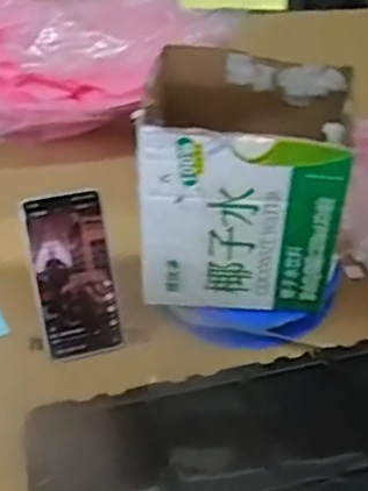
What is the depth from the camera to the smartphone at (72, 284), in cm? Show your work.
Edge pixels: (60, 193), (87, 356)
Actual size across the line of sight ≈ 16.1 cm
Size in the image = √((87 − 60)² + (356 − 193)²) = 165 px
Focal length ≈ 690 px
Depth = focal length × actual size ÷ size in the image = 690 × 16.1 ÷ 165 = 67.3 cm
